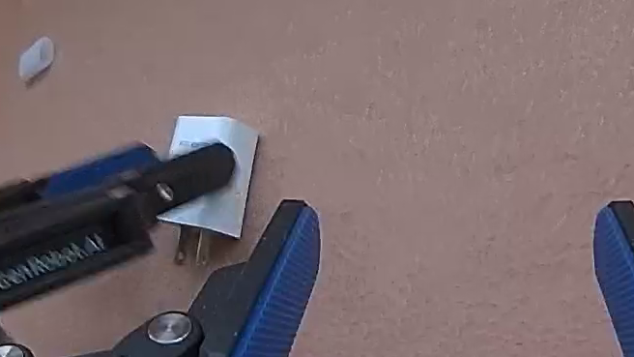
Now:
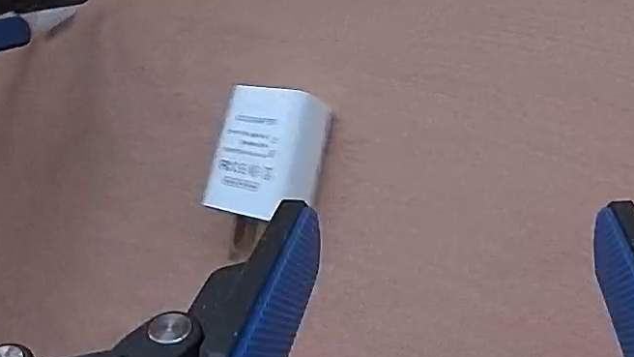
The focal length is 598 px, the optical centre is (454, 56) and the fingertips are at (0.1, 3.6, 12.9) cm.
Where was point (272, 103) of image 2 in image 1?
[206, 130]
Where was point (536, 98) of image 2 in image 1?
[432, 116]
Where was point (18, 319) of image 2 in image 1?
[6, 332]
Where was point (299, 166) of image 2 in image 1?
[233, 186]
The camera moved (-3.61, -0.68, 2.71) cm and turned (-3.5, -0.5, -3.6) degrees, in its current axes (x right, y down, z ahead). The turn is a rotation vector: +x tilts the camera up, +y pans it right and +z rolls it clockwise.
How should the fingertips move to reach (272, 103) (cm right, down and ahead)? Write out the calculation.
In image 1: (206, 130)
Lens distortion: too large to triangulate
Estimated depth ≈ 20.0 cm
Right of the camera ≈ -6.3 cm
Down from the camera ≈ 1.6 cm
Offset = (right, down, depth) - fingertips = (-6.3, 1.6, 20.0) - (0.1, 3.6, 12.9) = (-6.4, -2.0, 7.1) cm
If I closed now, would that point be between the fingertips? no
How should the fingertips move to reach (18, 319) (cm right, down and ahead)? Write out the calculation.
In image 1: (6, 332)
Lens distortion: too large to triangulate
Estimated depth ≈ 22.3 cm
Right of the camera ≈ -22.3 cm
Down from the camera ≈ 13.5 cm
Offset = (right, down, depth) - fingertips = (-22.3, 13.5, 22.3) - (0.1, 3.6, 12.9) = (-22.4, 9.9, 9.4) cm
If I closed now, would that point be between the fingertips? no
